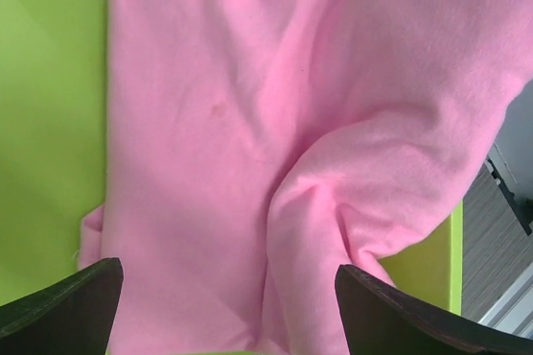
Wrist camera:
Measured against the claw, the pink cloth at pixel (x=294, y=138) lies right.
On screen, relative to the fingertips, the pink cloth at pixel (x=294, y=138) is higher.
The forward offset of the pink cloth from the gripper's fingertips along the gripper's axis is 0.087 meters.
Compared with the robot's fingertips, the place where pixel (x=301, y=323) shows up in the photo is lower.
